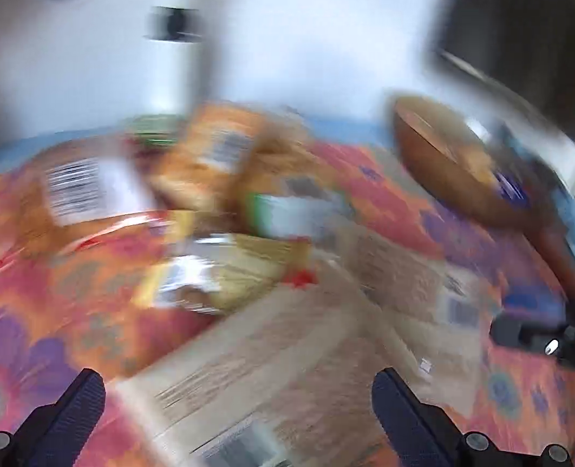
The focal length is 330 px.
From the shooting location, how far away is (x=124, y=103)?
1.118 feet

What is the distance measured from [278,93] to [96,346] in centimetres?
37.5

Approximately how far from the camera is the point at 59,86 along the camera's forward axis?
284mm

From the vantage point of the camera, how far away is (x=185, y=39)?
270 mm

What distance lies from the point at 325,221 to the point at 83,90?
0.303 m

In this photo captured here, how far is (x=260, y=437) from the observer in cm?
14.3

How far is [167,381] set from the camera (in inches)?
5.98

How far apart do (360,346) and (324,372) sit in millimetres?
26

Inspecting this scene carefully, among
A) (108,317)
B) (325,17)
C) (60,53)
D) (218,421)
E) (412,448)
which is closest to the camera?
(412,448)

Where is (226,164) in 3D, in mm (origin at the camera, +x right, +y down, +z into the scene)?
(-40, -47, 220)

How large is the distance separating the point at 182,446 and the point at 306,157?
0.801 ft

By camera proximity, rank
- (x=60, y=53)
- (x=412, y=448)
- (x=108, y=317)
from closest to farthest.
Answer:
(x=412, y=448) < (x=108, y=317) < (x=60, y=53)

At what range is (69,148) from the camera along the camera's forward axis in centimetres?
20.9

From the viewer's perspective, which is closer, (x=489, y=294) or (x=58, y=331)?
(x=58, y=331)

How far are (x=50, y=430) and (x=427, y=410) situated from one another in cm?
9.8

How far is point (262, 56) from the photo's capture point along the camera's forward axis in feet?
1.228

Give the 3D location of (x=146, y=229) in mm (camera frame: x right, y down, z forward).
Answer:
(-104, -5, 233)

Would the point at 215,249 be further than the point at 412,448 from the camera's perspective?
Yes

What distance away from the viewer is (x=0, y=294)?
162 millimetres

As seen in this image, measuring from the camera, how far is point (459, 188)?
0.342 metres

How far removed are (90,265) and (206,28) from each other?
28.6cm

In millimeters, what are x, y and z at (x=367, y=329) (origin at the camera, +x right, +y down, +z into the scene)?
(48, 54, 184)
